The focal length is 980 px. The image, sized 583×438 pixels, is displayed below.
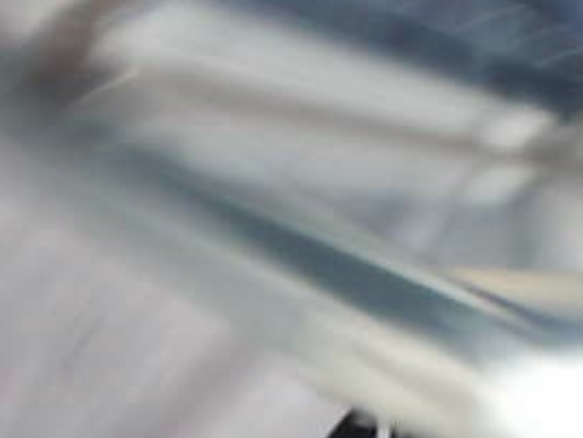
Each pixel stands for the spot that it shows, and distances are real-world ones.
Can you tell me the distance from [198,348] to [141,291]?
0.028m

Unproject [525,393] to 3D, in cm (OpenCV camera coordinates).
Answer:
(2.5, 1.9, 10.4)

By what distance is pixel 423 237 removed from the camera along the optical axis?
38.8 cm

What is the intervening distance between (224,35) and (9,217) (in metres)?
0.092

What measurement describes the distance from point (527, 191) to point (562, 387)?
0.341 metres

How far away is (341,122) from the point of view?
351 mm

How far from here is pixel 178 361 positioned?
0.972ft

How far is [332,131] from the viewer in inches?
13.71

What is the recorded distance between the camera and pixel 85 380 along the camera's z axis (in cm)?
27.3

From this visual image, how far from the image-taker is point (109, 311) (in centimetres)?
27.9

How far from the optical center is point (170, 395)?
0.964 ft

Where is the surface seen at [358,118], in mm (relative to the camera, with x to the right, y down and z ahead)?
(24, -37, 358)

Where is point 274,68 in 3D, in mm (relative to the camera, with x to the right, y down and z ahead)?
(-6, -50, 326)

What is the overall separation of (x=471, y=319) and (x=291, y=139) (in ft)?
0.738

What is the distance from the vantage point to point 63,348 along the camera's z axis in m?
0.268

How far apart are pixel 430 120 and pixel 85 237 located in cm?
16.7

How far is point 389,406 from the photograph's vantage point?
0.365ft
